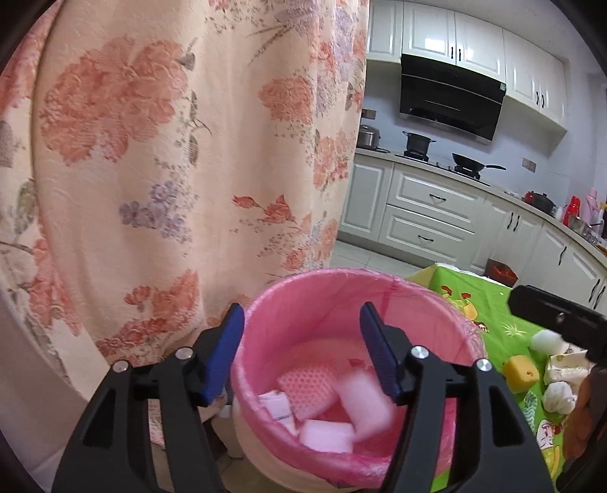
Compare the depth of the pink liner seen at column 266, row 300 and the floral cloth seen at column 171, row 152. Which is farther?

The pink liner

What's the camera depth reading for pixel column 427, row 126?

1.687 m

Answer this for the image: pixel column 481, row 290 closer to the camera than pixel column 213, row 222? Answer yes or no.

No

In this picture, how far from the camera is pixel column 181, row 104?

0.131 m

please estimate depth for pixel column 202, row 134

0.197 m

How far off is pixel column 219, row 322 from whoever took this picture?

0.318 m

